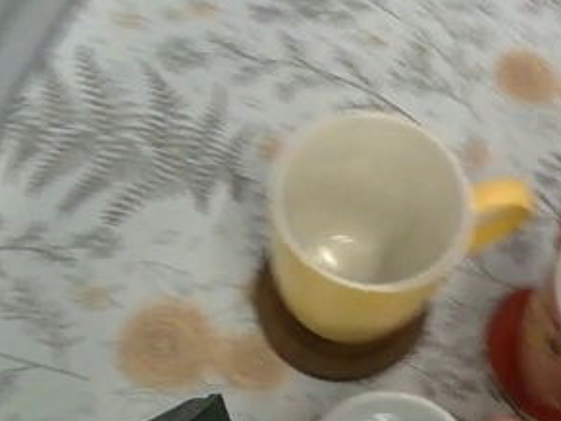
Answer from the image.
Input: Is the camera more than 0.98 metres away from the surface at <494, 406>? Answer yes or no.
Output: No
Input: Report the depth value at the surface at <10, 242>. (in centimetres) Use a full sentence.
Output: From the lens, the surface at <10, 242> is about 43.8 centimetres away.
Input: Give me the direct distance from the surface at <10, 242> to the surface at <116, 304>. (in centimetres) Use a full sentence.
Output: Going straight from the surface at <10, 242> to the surface at <116, 304> covers 5.8 centimetres.
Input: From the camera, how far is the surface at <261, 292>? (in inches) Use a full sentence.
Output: Measured from the camera, the surface at <261, 292> is 16.9 inches away.
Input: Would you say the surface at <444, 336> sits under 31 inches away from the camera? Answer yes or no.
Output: Yes
